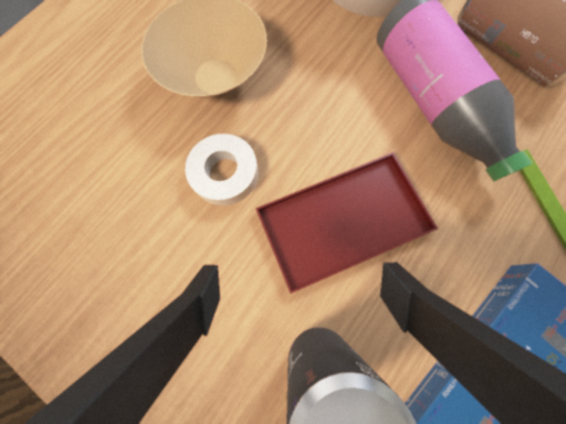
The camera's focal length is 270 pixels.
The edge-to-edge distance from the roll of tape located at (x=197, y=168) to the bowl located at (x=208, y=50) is 3.5cm.
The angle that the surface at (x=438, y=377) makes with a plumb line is 0°.
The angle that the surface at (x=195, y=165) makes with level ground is 0°.
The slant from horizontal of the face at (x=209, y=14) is 51°.
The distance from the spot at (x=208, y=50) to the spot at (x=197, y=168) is 14.7cm.
